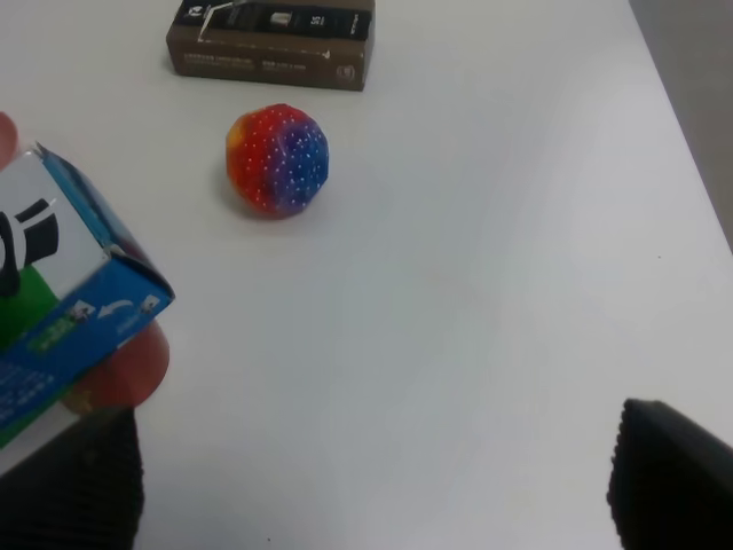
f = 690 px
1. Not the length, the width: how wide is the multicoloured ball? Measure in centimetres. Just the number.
5.3
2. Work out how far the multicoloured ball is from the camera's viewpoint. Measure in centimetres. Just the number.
34.7
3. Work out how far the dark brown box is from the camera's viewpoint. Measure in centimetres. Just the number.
42.3
